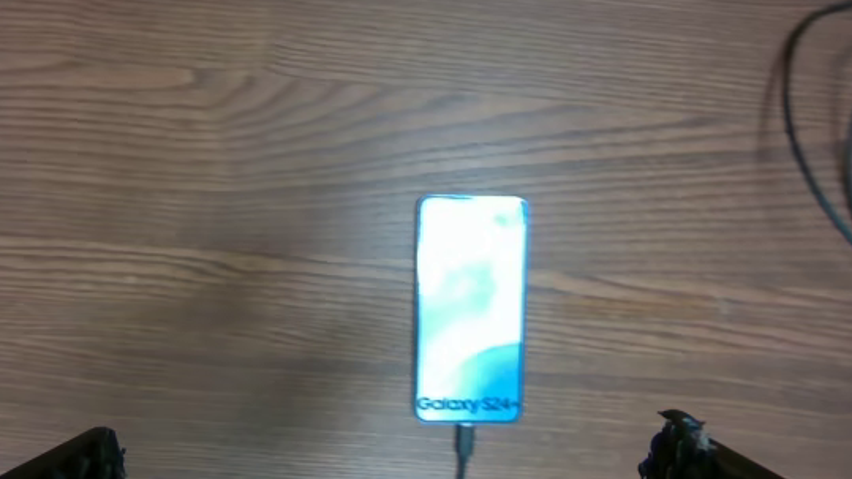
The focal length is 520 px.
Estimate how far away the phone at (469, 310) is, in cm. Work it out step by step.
Actual size ≈ 15.7 cm
Opposite edges: (467, 423), (473, 197)
Size in the image = √((473 − 467)² + (423 − 197)²) = 226 px
Distance = focal length × actual size / size in the image = 520 × 15.7 / 226 = 36.1 cm
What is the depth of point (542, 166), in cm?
36.3
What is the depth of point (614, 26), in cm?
36.2
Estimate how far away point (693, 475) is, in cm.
8.1
